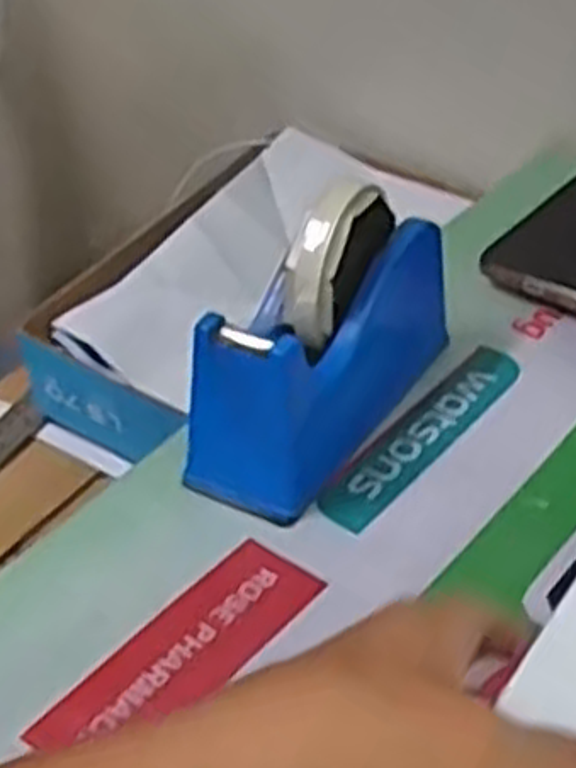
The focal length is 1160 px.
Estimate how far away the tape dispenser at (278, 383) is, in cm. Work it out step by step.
Edges: (422, 219), (190, 489)
Real span ≈ 16.2 cm
Apparent span = sqrt((422 - 190)^2 + (489 - 219)^2) = 356 px
Depth = focal length * real span / apparent span = 1160 * 16.2 / 356 = 52.8 cm
